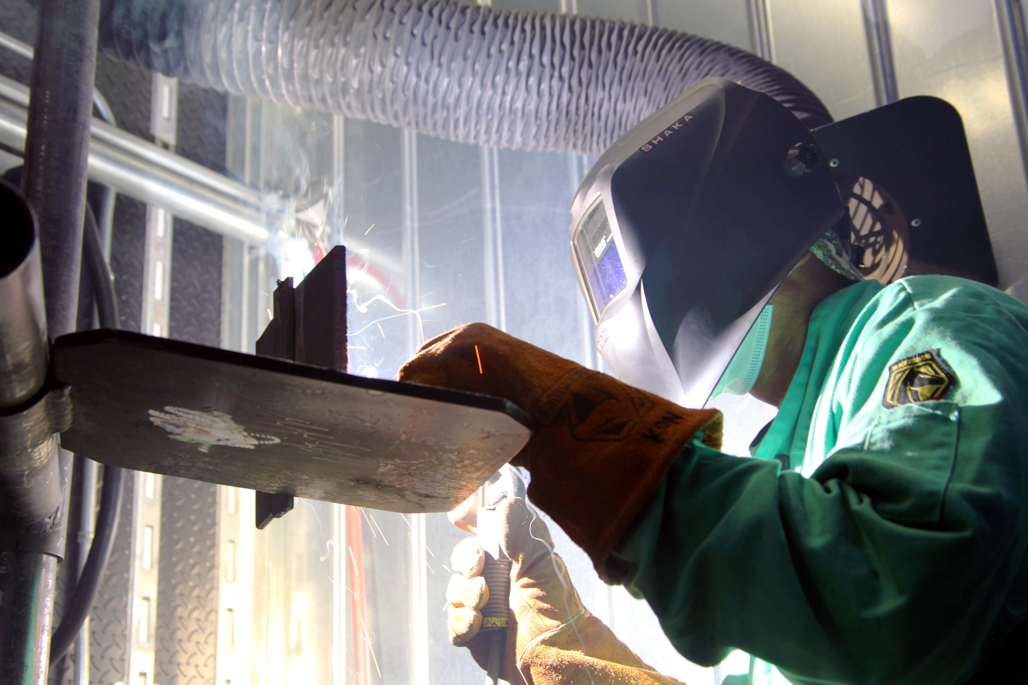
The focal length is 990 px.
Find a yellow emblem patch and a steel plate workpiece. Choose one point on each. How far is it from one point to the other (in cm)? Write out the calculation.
Yellow emblem patch: pixel (918, 379), depth ≈ 80.1 cm
Steel plate workpiece: pixel (280, 424), depth ≈ 74.5 cm
Gap in the image plane ≈ 50.6 cm
Depth gap = 80.1 - 74.5 = 5.6 cm
Total distance = √(gap in the image plane² + depth gap²) = √(50.6² + 5.6²) = 50.9 cm
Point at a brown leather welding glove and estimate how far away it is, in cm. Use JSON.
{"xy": [574, 428], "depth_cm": 78.3}
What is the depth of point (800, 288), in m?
1.157
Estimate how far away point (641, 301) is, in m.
1.116
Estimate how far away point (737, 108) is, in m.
1.172
